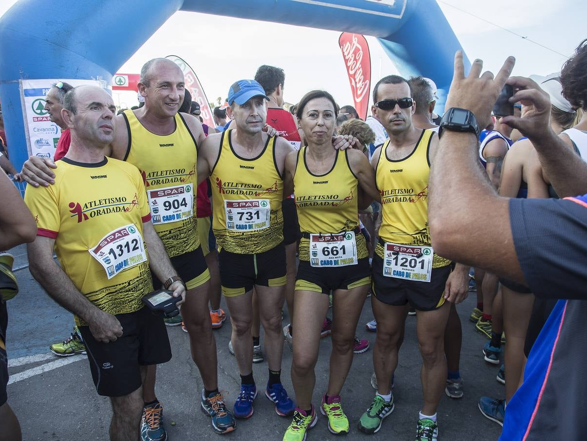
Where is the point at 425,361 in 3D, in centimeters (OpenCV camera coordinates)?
(88, 93, 256)

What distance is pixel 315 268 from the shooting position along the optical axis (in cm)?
268

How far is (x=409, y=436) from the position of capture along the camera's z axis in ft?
8.61

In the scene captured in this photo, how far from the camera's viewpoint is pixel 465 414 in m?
2.80

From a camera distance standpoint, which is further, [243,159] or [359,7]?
[359,7]

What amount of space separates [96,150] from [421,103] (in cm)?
239

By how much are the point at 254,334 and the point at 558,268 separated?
3300 mm

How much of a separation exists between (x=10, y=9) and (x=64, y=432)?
583cm

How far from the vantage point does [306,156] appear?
2860 mm

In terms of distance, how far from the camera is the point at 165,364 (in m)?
3.56

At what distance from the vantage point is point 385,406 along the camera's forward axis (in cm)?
276

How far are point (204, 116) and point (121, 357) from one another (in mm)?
8046

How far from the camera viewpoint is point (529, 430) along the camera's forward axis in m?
0.96

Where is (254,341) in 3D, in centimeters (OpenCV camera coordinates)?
(-37, 116, 374)

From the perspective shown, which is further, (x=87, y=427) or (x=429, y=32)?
(x=429, y=32)

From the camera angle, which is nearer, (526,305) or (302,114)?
(526,305)

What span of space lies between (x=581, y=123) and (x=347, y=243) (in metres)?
1.48

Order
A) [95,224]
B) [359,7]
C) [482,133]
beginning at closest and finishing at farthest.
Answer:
1. [95,224]
2. [482,133]
3. [359,7]

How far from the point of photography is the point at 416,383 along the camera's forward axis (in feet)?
10.4

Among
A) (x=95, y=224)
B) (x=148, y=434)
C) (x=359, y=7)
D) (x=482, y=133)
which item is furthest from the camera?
(x=359, y=7)

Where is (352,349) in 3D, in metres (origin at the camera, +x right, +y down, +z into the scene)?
(0.41, 0.89, 2.68)

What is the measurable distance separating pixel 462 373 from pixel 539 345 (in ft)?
8.39

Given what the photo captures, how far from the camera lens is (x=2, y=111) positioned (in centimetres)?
608
